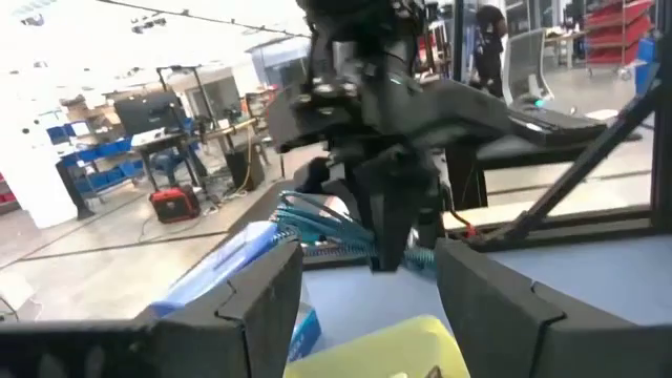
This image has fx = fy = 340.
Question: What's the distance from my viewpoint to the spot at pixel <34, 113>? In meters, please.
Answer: 4.80 m, roughly.

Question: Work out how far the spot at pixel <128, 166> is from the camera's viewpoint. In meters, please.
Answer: That's 5.25 m.

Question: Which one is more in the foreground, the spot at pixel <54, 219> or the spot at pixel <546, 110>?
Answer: The spot at pixel <546, 110>, I think.

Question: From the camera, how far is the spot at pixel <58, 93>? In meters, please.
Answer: The camera is 4.92 m from the spot at pixel <58, 93>.

